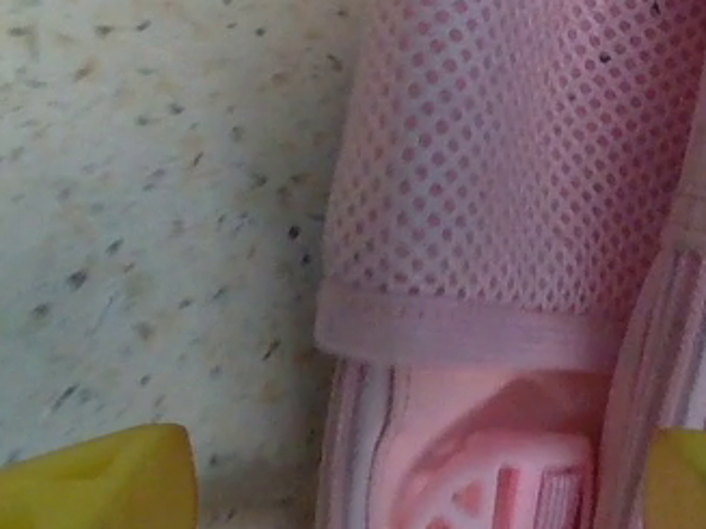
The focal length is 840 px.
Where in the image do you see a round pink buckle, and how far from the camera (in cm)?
[489, 527], 13.8 cm

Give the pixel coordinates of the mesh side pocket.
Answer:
(517,124)

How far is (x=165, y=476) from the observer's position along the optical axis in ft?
0.290

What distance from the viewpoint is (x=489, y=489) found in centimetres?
13.7

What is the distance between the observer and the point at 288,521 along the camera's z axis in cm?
15.4

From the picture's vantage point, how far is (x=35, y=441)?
133mm

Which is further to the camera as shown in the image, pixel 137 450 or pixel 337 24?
pixel 337 24

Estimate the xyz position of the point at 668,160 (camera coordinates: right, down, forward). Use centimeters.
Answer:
(5.3, -1.7, 13.7)

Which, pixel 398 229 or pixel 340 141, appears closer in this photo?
pixel 398 229

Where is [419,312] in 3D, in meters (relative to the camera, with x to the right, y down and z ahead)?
(0.010, 0.007, 0.124)

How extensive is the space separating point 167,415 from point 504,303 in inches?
2.26

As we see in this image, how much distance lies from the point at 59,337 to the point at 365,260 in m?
0.049

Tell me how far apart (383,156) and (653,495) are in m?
0.058

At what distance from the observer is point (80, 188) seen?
13.1 cm

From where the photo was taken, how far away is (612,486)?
138 millimetres

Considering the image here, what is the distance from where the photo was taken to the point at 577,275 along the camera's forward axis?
13.6cm

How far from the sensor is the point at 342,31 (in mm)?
147

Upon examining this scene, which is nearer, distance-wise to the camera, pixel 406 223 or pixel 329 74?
pixel 406 223

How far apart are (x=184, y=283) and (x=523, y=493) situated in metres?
0.064
